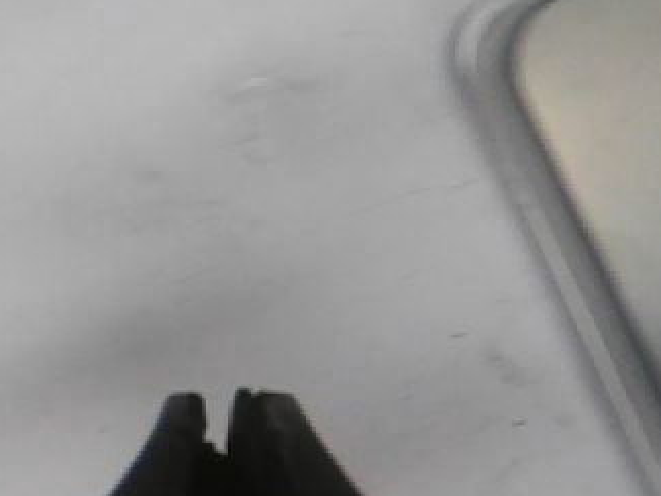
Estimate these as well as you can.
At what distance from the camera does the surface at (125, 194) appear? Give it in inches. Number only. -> 11.3
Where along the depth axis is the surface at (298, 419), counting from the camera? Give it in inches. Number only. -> 4.5
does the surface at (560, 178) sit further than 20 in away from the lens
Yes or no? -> No.
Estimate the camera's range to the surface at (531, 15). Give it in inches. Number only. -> 10.3
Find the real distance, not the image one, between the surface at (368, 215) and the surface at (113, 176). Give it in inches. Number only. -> 3.0
